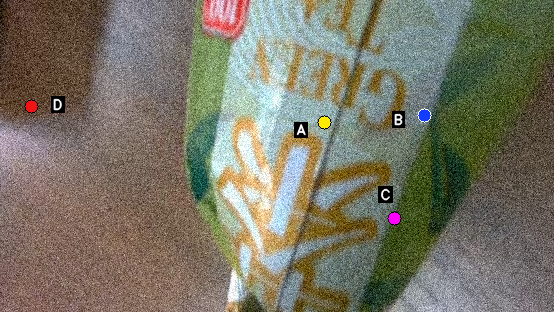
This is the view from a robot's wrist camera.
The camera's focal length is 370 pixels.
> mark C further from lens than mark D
No
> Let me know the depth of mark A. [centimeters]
Around 5.7 centimetres
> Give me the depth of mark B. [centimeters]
Around 5.5 centimetres
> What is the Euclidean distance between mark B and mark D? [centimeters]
Around 14.8 centimetres
